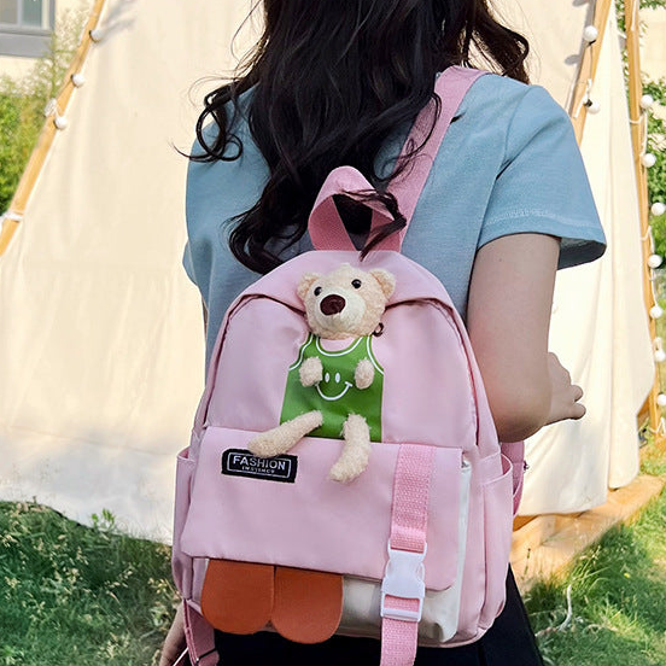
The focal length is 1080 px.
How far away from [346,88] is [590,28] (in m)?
2.45

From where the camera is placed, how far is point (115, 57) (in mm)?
3971

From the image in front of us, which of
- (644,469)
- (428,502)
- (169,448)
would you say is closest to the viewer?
(428,502)

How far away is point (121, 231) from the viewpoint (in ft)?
12.6

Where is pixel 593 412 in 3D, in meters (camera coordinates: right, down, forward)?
(0.84, 0.25, 3.46)

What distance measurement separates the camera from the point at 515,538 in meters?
3.21

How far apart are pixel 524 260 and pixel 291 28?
342mm

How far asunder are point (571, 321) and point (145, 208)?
4.99 feet

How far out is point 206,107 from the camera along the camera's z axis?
1.17m

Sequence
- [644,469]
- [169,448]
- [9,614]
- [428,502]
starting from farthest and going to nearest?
[644,469] > [169,448] > [9,614] > [428,502]

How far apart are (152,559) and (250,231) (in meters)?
2.51

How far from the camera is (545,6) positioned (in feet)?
11.2

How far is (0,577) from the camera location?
327 centimetres

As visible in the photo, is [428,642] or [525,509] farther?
[525,509]

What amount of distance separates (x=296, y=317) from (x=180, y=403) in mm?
2742

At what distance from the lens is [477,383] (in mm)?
945

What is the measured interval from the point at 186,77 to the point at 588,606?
7.31ft

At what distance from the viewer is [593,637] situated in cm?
306

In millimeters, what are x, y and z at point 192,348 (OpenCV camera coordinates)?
(-482, 52, 3690)

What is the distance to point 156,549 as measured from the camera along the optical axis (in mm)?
3469

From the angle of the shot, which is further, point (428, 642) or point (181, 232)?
point (181, 232)

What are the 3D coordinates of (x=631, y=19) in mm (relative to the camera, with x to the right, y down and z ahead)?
(1053, -1104, 3804)

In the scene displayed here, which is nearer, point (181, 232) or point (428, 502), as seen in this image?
point (428, 502)
